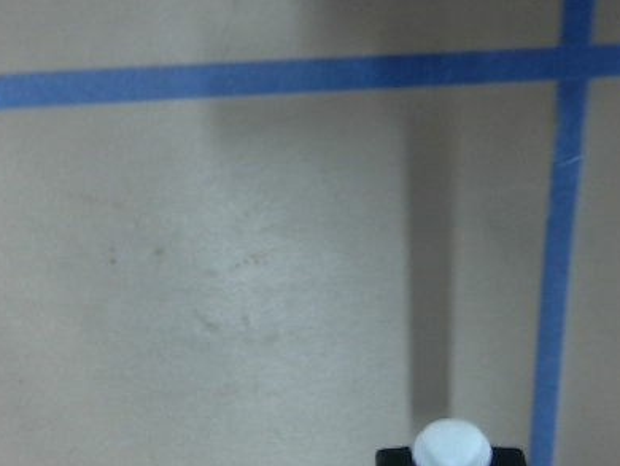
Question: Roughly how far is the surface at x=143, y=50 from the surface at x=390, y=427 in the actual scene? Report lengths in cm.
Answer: approx. 16.3 centimeters

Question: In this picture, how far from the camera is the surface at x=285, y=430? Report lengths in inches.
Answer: approx. 11.5 inches

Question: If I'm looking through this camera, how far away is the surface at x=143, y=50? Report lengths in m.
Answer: approx. 0.235 meters

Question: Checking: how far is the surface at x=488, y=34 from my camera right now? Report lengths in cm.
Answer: approx. 22.7 centimeters

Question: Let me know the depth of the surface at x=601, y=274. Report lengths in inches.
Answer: approx. 10.3 inches

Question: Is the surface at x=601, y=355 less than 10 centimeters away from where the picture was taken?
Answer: nope

